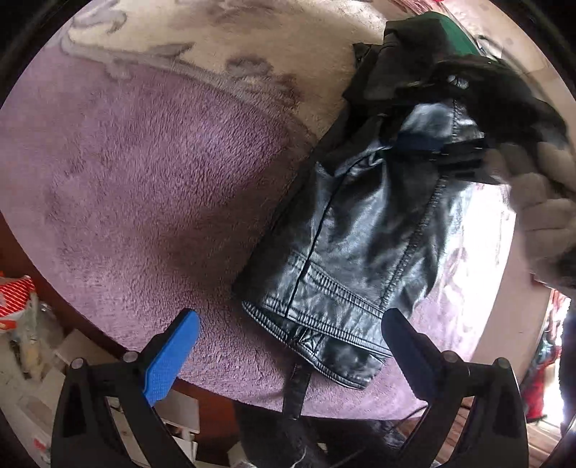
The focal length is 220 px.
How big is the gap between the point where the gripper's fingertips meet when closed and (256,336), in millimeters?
78

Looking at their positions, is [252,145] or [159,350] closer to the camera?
[159,350]

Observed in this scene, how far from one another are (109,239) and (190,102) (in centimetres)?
12.6

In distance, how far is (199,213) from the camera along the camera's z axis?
16.0 cm

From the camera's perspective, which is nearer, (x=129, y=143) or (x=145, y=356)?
(x=145, y=356)

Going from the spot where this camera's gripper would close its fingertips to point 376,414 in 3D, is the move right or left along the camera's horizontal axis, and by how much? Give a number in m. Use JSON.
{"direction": "right", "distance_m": 0.129}

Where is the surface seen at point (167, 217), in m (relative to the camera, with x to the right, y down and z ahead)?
(-0.091, -0.020, 0.151)

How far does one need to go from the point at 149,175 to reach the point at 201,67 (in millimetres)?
105

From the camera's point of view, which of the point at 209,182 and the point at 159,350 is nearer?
the point at 159,350

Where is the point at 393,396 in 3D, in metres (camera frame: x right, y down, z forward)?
(0.155, 0.227, 0.254)

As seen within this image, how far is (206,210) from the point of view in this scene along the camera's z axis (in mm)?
162

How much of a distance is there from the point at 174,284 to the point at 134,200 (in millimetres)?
72

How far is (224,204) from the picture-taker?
0.166 metres

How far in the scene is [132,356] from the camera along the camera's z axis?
0.064 metres

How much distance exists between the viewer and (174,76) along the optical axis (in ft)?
0.432

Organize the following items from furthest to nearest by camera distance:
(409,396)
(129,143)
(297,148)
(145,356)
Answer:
1. (409,396)
2. (297,148)
3. (129,143)
4. (145,356)

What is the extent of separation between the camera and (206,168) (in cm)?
15.7

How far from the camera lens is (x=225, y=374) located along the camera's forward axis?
180mm

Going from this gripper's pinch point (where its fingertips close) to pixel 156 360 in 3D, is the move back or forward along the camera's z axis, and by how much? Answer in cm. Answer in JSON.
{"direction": "back", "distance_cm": 6.6}

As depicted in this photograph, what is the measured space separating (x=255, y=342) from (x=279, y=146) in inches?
6.71

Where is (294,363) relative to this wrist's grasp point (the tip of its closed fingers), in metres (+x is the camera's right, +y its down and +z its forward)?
(0.005, 0.082, 0.070)

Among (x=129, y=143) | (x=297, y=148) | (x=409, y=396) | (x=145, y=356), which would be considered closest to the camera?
(x=145, y=356)

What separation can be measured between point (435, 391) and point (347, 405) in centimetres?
23.7

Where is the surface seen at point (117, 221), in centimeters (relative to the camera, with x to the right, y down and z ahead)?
(-13.1, -1.7, 13.6)

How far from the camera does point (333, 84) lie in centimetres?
18.5

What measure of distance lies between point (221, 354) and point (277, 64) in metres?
0.270

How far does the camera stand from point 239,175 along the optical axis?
6.58 inches
